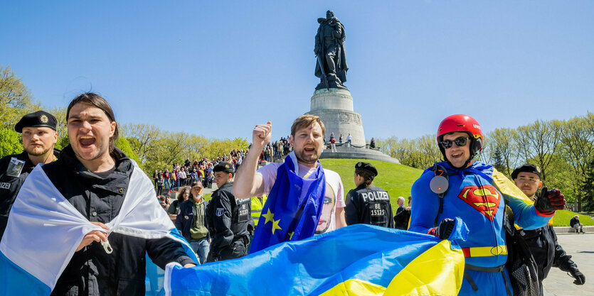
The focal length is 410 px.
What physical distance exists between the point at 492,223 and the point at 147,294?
2606 mm

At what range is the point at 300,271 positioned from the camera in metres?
2.62

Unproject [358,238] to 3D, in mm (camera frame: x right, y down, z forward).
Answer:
(441, 656, 2938)

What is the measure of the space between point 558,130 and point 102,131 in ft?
189

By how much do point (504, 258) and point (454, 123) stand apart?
115 centimetres

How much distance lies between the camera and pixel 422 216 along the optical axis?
3379 mm

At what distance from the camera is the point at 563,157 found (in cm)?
4969

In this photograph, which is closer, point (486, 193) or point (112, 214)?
point (112, 214)

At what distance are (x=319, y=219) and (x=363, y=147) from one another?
104ft

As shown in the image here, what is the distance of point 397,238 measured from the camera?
2.96m

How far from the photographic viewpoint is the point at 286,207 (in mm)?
3000

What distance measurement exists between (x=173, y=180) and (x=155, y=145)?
114 feet

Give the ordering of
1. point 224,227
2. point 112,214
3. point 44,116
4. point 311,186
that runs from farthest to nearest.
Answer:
point 224,227, point 44,116, point 311,186, point 112,214

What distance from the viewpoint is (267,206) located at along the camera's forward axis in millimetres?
3076

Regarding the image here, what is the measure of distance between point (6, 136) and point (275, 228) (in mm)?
31181

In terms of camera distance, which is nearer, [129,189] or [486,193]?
[129,189]

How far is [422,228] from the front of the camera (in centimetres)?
330

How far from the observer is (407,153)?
70.4 metres

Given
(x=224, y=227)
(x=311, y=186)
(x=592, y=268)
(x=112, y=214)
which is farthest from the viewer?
(x=592, y=268)

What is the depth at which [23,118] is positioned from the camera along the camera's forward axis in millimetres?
3986

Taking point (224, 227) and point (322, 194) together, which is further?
point (224, 227)

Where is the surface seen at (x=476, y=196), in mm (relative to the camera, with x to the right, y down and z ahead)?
(1449, 395, 3283)

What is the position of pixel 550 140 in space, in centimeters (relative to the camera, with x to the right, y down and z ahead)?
(3167, -89, 5100)
